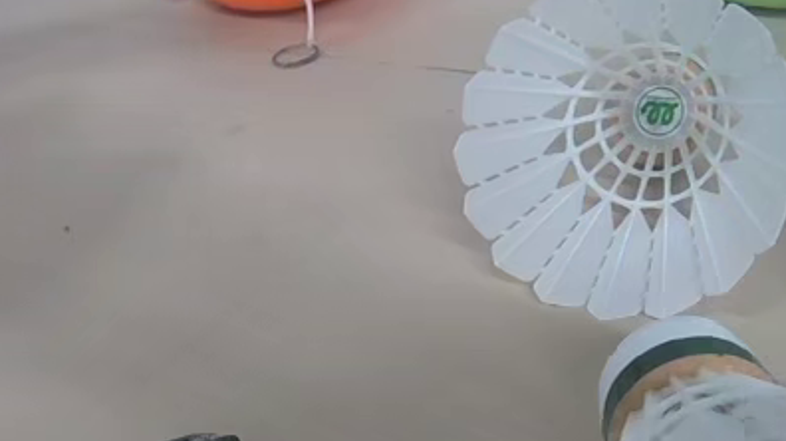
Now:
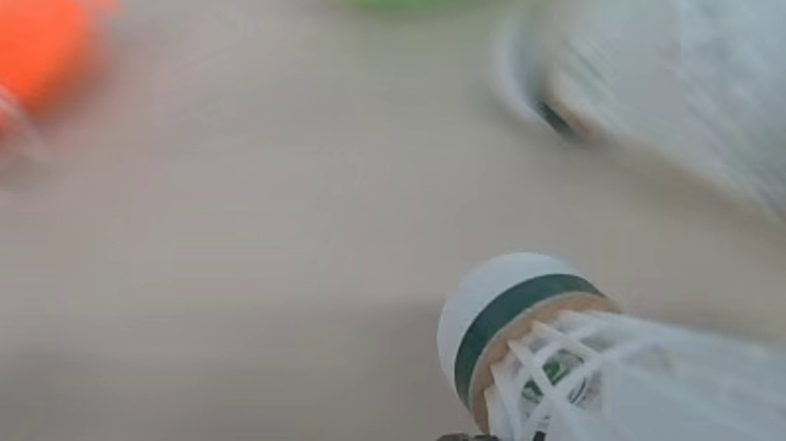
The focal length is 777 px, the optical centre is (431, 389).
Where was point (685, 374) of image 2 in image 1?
moved
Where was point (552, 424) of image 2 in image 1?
moved
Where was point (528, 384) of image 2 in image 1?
moved
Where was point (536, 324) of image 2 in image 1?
moved
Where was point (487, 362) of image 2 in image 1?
moved
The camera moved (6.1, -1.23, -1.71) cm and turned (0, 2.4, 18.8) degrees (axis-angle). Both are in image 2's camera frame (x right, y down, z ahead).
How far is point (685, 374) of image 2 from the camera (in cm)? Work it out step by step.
Match in image 1: it moved, so can't triangulate
Depth ≈ 9.8 cm
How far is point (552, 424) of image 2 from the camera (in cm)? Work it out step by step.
Match in image 1: it moved, so can't triangulate
Depth ≈ 8.4 cm
